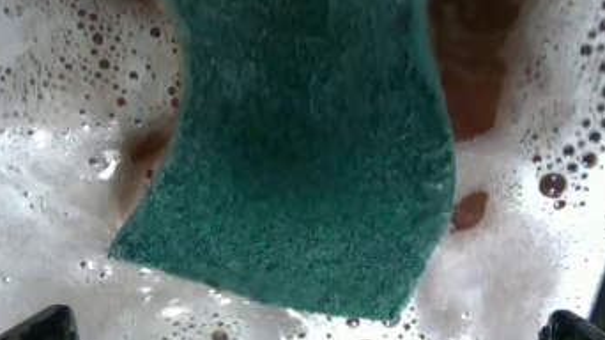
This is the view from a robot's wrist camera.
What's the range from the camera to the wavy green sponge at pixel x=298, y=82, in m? 0.111
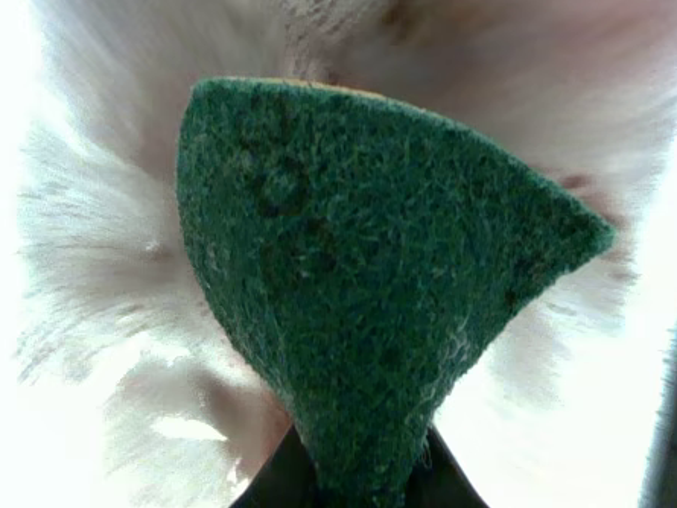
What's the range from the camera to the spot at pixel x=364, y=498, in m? 0.068
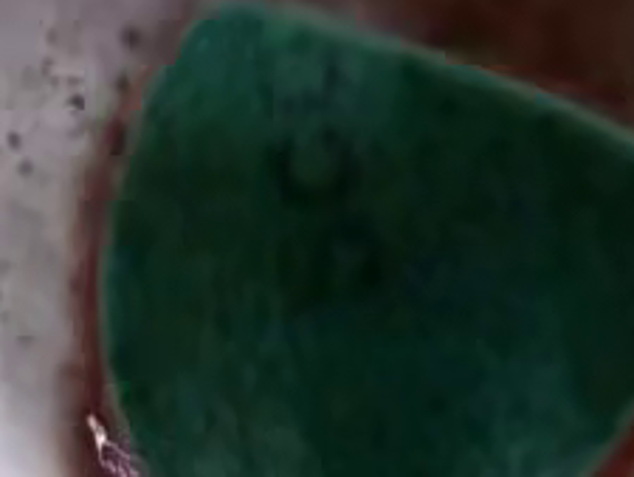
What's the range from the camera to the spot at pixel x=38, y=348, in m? 0.114
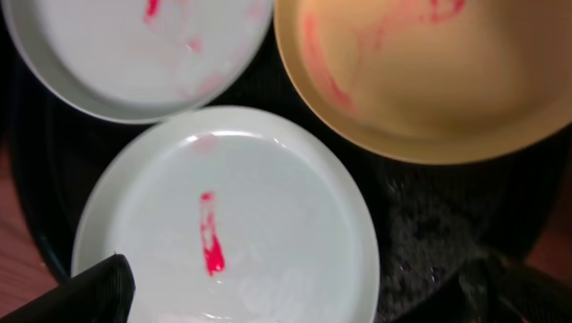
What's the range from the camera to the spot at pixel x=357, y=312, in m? 0.196
